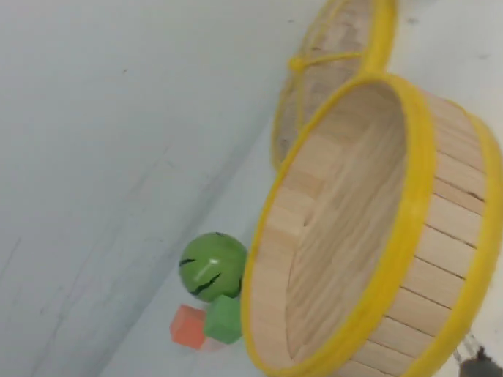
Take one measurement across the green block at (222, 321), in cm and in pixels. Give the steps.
True size ≈ 4.8 cm
Edge pixels: (222, 296), (222, 342)
Size in the image = 342 − 296 = 46 px
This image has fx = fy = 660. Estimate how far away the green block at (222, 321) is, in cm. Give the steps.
Depth = focal length × true size ÷ size in the image = 660 × 4.8 ÷ 46 = 68.9 cm
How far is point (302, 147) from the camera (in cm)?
53.6
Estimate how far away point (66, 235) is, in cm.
98.2
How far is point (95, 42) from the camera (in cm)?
78.5
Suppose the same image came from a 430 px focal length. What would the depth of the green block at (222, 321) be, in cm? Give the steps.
Depth = focal length × true size ÷ size in the image = 430 × 4.8 ÷ 46 = 44.9 cm
